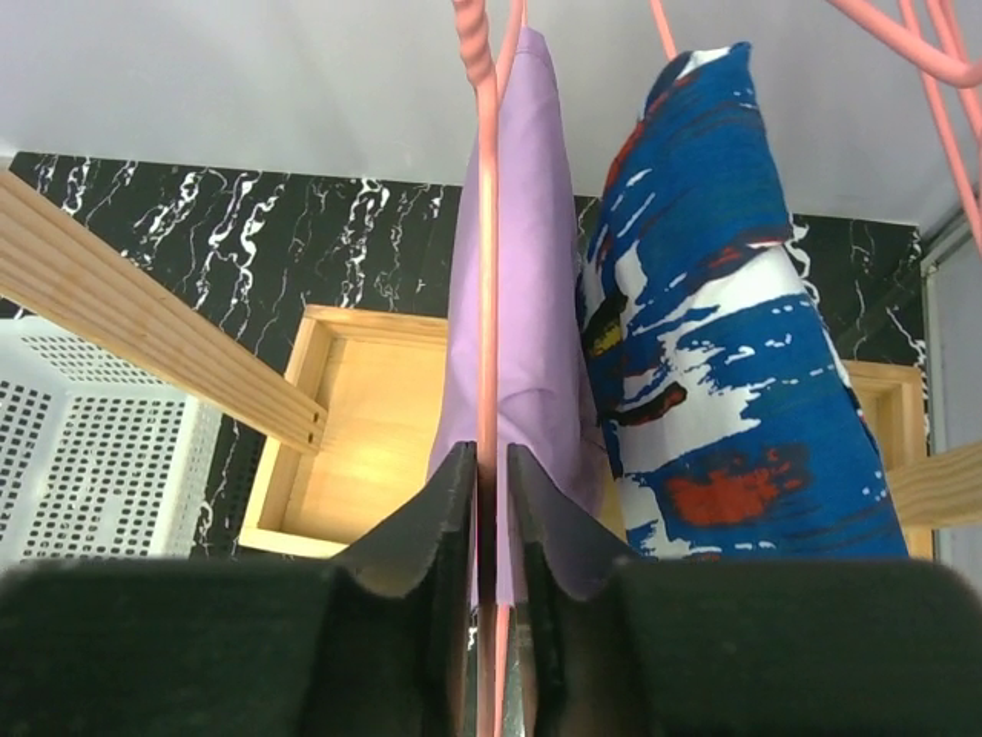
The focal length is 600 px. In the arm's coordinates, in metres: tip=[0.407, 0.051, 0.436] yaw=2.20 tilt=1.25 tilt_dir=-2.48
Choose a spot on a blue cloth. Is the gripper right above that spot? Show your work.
Blue cloth: at (741, 446)
Going straight down, the gripper lands at: (547, 570)
Error right in the picture ≈ 0.084 m
Error up in the picture ≈ 0.020 m
Picture right, in the arm's axes = (cos(yaw), sin(yaw)) = (cos(2.20), sin(2.20)) = (-0.589, 0.808)
Picture up, in the arm's axes = (-sin(yaw), cos(yaw)) = (-0.808, -0.589)
Move = error right · picture right + error up · picture up = 0.084 · (-0.589, 0.808) + 0.020 · (-0.808, -0.589) = (-0.066, 0.056) m
Target = tip + move = (0.407, 0.051) + (-0.066, 0.056) = (0.341, 0.107) m
Length of the move = √((-0.066)² + 0.056²) = 0.087 m
Lined up (within 0.02 m)? 0.087 ≥ 0.02, so no
